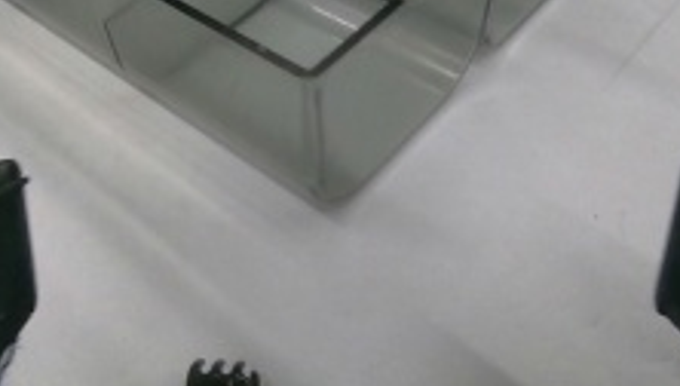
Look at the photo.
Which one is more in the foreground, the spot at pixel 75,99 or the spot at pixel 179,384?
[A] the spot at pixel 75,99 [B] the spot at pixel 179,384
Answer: [B] the spot at pixel 179,384
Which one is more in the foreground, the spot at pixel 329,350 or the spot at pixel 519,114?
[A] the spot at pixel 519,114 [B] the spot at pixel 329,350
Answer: [B] the spot at pixel 329,350
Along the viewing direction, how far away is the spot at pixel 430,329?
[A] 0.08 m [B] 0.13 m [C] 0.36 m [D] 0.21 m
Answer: [B] 0.13 m
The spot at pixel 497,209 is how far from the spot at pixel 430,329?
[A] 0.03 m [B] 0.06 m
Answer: [A] 0.03 m
